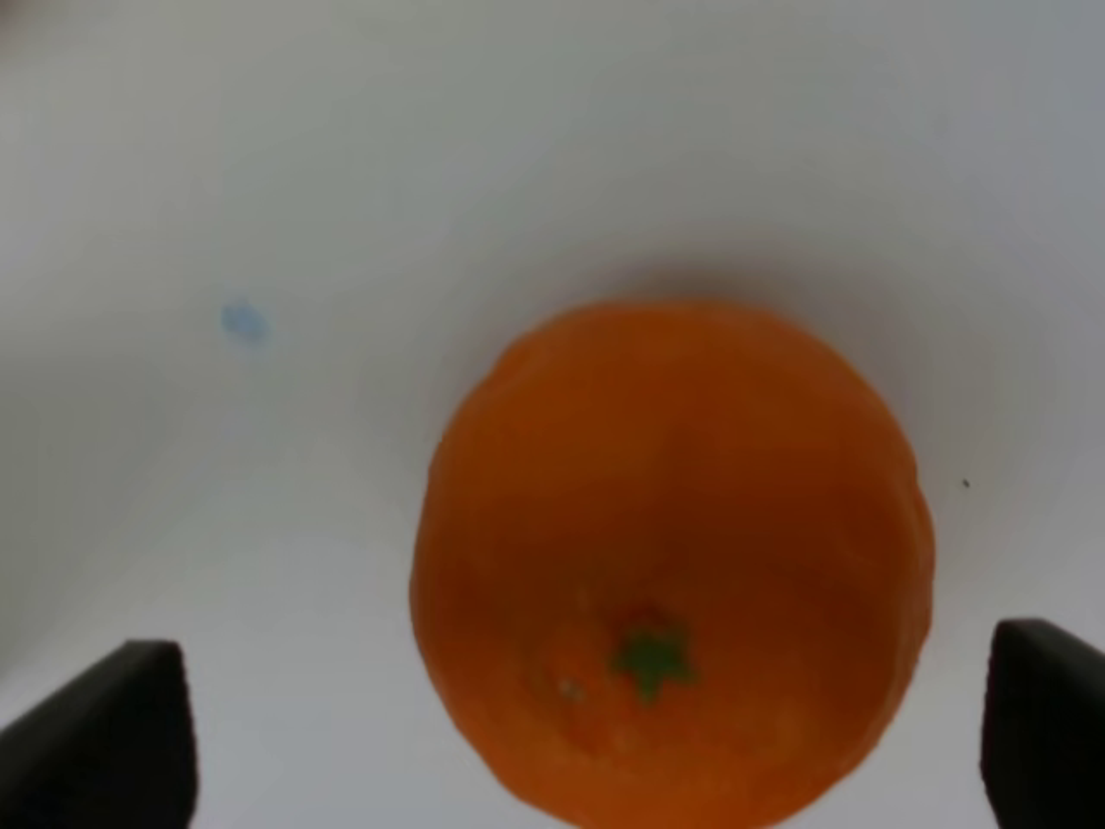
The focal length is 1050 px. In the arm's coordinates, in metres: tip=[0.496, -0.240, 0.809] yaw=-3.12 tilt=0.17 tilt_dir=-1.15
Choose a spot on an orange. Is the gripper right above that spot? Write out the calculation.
Orange: pixel (675, 555)
Spot straight below the gripper: (579, 630)
Error right in the image: about 0.011 m
Error up in the image: about 0.010 m
Image right, in the arm's axes = (cos(yaw), sin(yaw)) = (cos(-3.12), sin(-3.12)) = (-1.000, -0.022)
Image up, in the arm's axes = (-sin(yaw), cos(yaw)) = (0.022, -1.000)
Move = error right * image right + error up * image up = 0.011 * (-1.000, -0.022) + 0.010 * (0.022, -1.000) = (-0.011, -0.010) m
Goal = tip + move = (0.496, -0.240) + (-0.011, -0.010) = (0.485, -0.250) m
Length of the move = sqrt((-0.011)^2 + (-0.010)^2) = 0.015 m
Lined up (within 0.02 m)? 0.015 < 0.02, so yes
